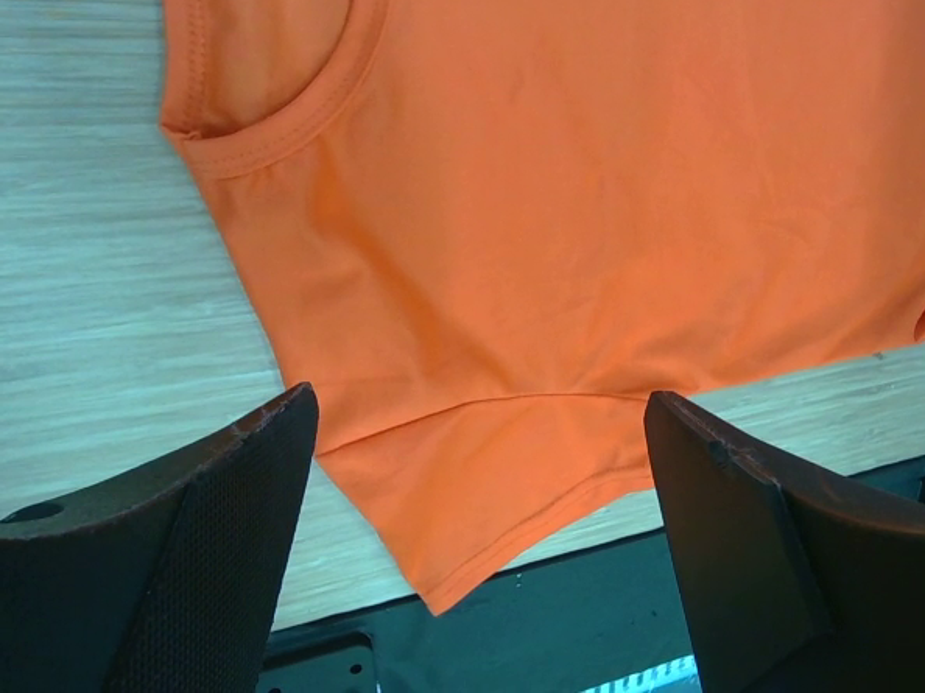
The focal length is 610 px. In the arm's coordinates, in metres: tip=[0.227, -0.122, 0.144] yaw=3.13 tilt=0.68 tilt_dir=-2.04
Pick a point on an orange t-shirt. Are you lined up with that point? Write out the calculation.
Orange t-shirt: at (524, 187)
Spot straight below the gripper: (386, 286)
Gap right in the picture ≈ 0.066 m
Gap up in the picture ≈ 0.042 m
Picture right, in the arm's axes = (cos(yaw), sin(yaw)) = (cos(3.13), sin(3.13)) = (-1.000, 0.012)
Picture up, in the arm's axes = (-sin(yaw), cos(yaw)) = (-0.012, -1.000)
Move = gap right × picture right + gap up × picture up = 0.066 × (-1.000, 0.012) + 0.042 × (-0.012, -1.000) = (-0.067, -0.041) m
Goal = tip + move = (0.227, -0.122) + (-0.067, -0.041) = (0.160, -0.163) m
Length of the move = √((-0.067)² + (-0.041)²) = 0.079 m
Lined up (within 0.02 m)? 0.079 ≥ 0.02, so no
